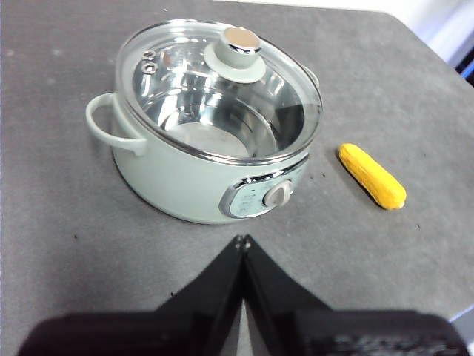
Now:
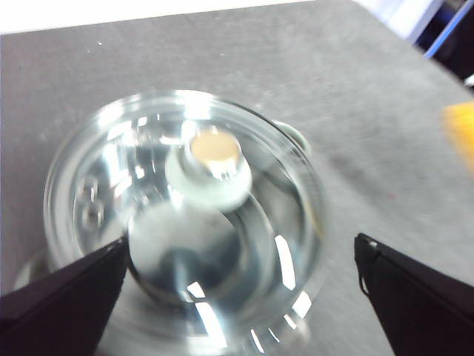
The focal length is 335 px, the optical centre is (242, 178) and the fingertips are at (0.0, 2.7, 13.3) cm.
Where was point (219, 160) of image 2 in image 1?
[243, 46]
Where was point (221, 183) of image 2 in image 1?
[242, 66]
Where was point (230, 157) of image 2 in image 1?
[252, 45]
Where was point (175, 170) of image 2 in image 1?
[212, 56]
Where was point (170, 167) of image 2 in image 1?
[208, 54]
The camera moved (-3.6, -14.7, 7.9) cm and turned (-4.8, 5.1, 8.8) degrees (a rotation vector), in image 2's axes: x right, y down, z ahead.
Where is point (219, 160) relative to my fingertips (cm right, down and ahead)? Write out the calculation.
In image 1: (243, 46)
Lens distortion: small
Without the rotation = (243, 46) rotated by (4.8, -5.1, -8.8) degrees = (189, 15)
Disparity in y = 15 - 160 = -145 px
Pixels from centre = 15 - 178 = -163 px
Depth = (focal length * move down - pixels from centre * move ahead) / disparity = (335 * (-14.7) - (-163) * 7.9) / (-145) = (-4924.5 - (-1287.7)) / (-145) = -3636.8 / (-145) = 25.1 cm
Right of the camera = (x - centre x) * depth / focal length = (219 - 242) * 25.1 / 335 = -1.7 cm
Down from the camera = (y - centre y) * depth / focal length = (160 - 178) * 25.1 / 335 = -1.3 cm
From the fingertips = (right, down, depth) - fingertips = (-1.7, -1.3, 25.1) - (0.0, 2.7, 13.3) = (-1.7, -4.0, 11.8) cm
Between the fingers? no
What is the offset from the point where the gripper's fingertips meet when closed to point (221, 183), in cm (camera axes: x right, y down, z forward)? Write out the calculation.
In image 1: (242, 66)
Lens distortion: small
Without the rotation = (242, 66) rotated by (4.8, -5.1, -8.8) degrees = (192, 37)
Disparity in y = 37 - 183 = -146 px
Pixels from centre = 37 - 178 = -141 px
Depth = (focal length * move down - pixels from centre * move ahead) / disparity = (335 * (-14.7) - (-141) * 7.9) / (-146) = (-4924.5 - (-1113.9)) / (-146) = -3810.6 / (-146) = 26.1 cm
Right of the camera = (x - centre x) * depth / focal length = (221 - 242) * 26.1 / 335 = -1.6 cm
Down from the camera = (y - centre y) * depth / focal length = (183 - 178) * 26.1 / 335 = 0.4 cm
From the fingertips = (right, down, depth) - fingertips = (-1.6, 0.4, 26.1) - (0.0, 2.7, 13.3) = (-1.6, -2.3, 12.8) cm
Between the fingers? no
